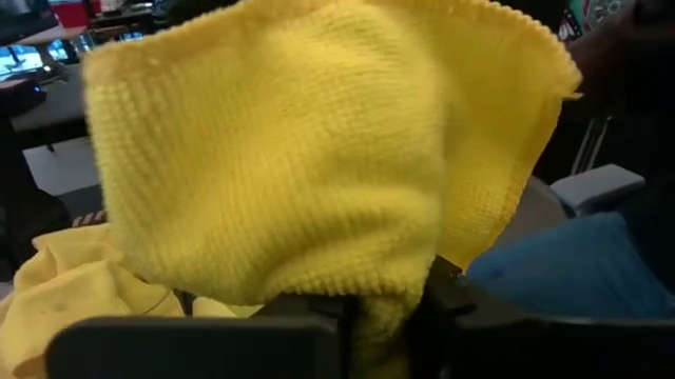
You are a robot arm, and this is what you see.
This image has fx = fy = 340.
the point at (102,86) depth value (cm)	7.0
the point at (135,50) ↔ the point at (328,65) distance (cm)	4.1
distance from camera to the point at (378,122) (cm)	7.5
Euclidean the point at (146,79)–the point at (102,86) (cm)	0.8
